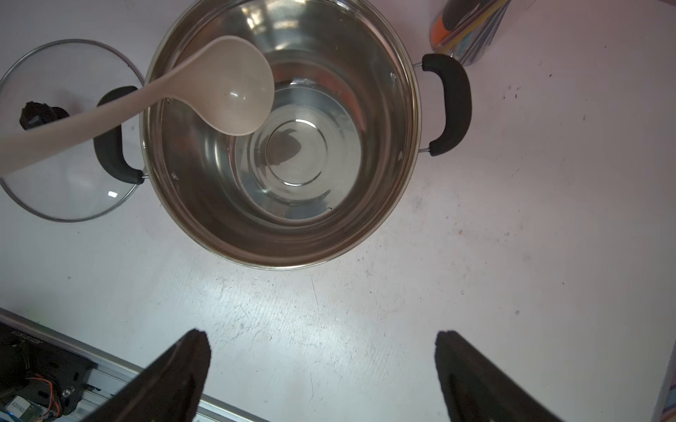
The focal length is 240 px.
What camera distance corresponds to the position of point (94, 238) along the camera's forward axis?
0.35 meters

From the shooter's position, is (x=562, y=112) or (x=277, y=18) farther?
(x=562, y=112)

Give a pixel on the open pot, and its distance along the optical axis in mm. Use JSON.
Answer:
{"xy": [205, 208], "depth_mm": 256}

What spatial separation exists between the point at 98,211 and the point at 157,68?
0.796ft

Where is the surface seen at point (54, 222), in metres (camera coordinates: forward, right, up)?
(0.348, -0.401, -0.017)

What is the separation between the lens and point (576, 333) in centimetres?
32.9

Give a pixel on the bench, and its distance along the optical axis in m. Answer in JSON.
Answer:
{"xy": [511, 256], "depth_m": 0.333}

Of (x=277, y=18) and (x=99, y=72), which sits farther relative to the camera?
(x=99, y=72)

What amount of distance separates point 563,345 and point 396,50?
42.6cm

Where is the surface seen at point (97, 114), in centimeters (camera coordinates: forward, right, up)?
(14.6, -14.1, 5.6)

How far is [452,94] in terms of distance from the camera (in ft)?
0.69

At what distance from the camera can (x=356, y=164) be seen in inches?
13.41

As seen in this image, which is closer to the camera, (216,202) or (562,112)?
(216,202)

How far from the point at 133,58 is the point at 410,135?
40.6cm

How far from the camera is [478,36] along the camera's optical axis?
11.52 inches

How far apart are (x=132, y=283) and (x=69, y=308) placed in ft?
0.33

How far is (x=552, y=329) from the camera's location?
330 millimetres

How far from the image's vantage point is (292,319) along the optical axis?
340 mm

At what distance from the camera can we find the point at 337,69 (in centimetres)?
29.5
